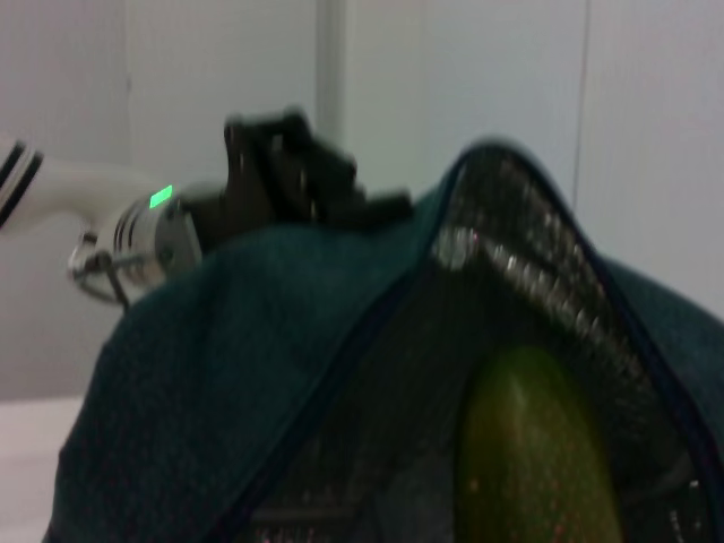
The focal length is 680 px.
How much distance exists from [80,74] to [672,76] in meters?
1.022

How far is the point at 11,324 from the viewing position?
1348 millimetres

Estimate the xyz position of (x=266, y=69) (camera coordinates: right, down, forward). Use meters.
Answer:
(-0.180, -0.355, 1.194)

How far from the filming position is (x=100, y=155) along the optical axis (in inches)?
49.33

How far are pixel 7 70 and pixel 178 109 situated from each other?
0.300m

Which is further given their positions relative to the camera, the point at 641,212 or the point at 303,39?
the point at 303,39

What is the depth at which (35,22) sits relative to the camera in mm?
1189

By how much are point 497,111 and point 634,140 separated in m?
0.217

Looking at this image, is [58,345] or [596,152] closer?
[596,152]

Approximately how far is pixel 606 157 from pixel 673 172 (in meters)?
0.080

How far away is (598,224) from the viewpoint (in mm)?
633

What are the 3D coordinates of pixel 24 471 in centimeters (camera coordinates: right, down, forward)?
(-30.2, 17.2, 60.5)

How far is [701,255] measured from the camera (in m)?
0.528

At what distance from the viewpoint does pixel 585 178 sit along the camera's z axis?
648 millimetres

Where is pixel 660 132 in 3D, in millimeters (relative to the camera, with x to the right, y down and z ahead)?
(236, -115, 561)

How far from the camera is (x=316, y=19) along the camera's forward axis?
1176 mm

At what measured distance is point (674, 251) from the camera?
55.2cm

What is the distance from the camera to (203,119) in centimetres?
120.5

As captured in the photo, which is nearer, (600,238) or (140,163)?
(600,238)

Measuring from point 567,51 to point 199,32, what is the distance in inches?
28.47

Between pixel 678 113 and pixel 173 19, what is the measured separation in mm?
905
